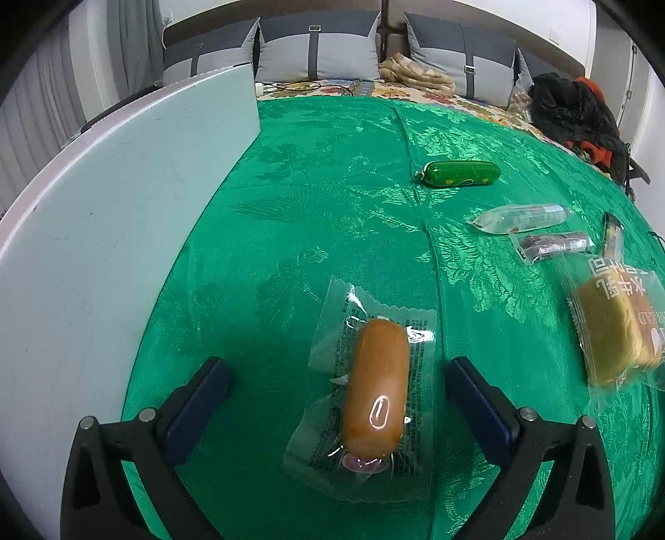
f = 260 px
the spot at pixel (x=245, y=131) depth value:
23.1 cm.
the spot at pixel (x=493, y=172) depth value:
19.8 cm.
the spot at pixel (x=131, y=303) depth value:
11.0 cm.
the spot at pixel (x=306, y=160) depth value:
22.5 cm.
